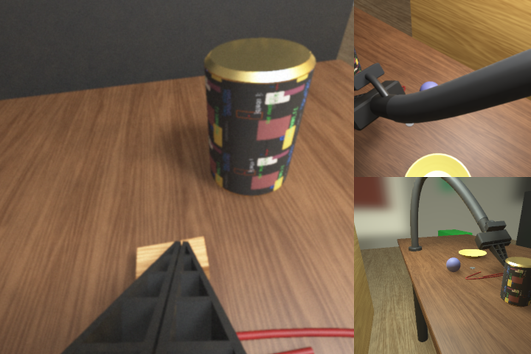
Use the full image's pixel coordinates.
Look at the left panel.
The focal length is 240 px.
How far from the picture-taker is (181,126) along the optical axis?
30.2cm

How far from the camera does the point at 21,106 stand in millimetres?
398

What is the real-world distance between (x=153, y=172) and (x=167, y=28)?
0.871ft

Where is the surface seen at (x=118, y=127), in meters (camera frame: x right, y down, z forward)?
(-0.073, -0.065, 0.319)

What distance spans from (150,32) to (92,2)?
0.085m

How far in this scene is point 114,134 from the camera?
1.009ft

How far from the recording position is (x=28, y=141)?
1.058 feet

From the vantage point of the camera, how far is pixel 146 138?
0.293m

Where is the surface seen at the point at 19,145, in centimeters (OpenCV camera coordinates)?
(-19.1, -4.0, 31.8)

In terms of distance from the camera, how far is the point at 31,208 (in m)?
0.237

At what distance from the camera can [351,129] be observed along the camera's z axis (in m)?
0.253

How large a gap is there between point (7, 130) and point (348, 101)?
45.7cm

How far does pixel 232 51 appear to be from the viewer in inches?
6.34

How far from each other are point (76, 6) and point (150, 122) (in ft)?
0.682

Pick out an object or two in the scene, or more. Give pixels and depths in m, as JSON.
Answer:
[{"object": "can", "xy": [255, 111], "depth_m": 0.145}]
